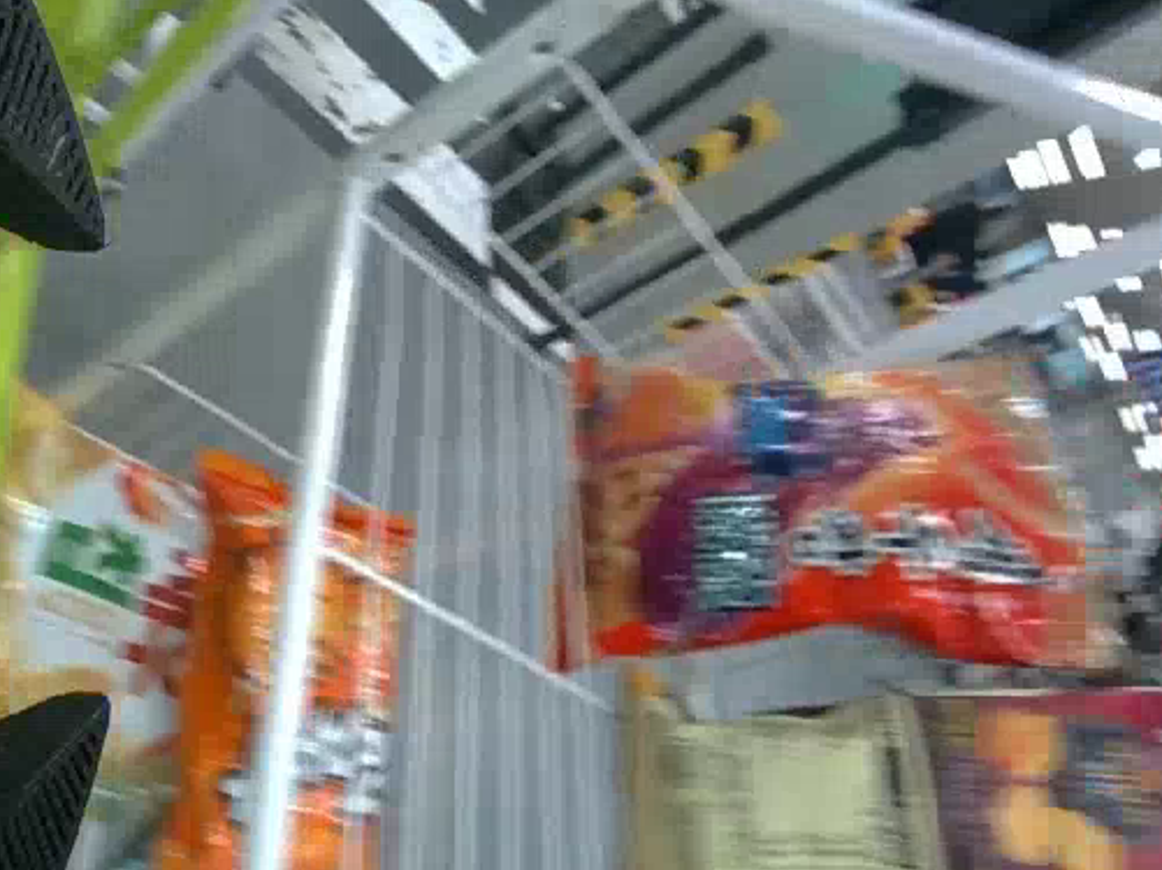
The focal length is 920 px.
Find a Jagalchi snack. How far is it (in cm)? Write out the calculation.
Position in the image: (889, 502)
Edge pixels: (583, 515), (1079, 515)
Size in pixels = 1079 − 583 = 496 px
Physical size ≈ 19.9 cm
Distance from the camera = focal length × physical size / size in pixels = 920 × 19.9 / 496 = 36.9 cm
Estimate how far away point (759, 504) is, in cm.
37.5
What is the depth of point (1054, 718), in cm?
29.3
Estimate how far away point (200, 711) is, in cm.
44.3
